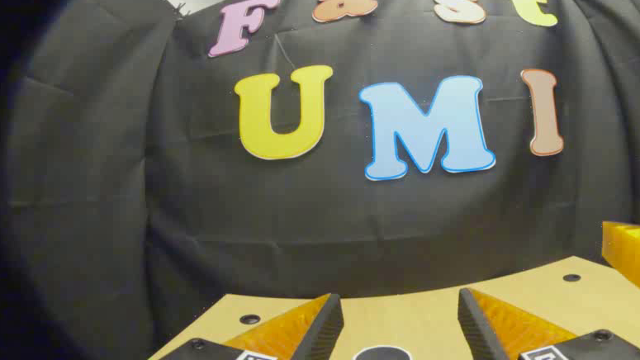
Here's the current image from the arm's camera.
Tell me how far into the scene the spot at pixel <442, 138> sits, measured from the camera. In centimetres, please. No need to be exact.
It's 65 cm away.
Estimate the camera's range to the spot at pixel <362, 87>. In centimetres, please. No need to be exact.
It's 69 cm away.
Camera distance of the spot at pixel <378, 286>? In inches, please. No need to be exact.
The depth is 27 in.
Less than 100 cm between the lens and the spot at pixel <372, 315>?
Yes.
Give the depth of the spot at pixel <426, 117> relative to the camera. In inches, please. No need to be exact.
Roughly 26 in from the viewpoint.
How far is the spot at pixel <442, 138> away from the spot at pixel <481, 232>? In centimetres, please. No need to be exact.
Looks like 32 cm.
